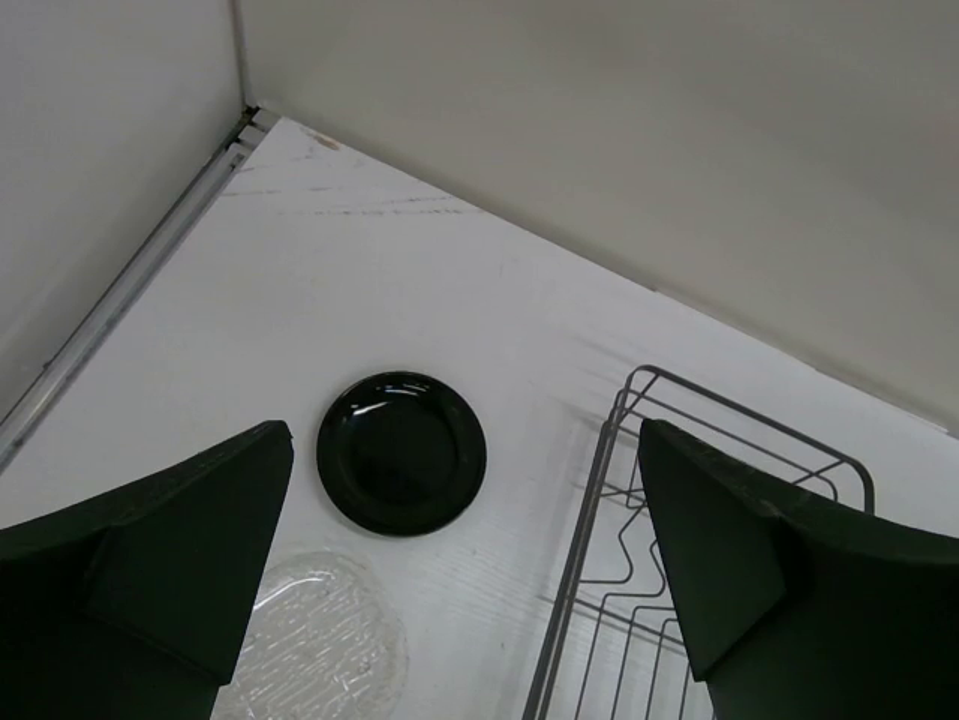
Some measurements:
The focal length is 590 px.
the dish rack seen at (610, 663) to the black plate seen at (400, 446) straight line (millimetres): 264
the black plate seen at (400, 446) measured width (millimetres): 148
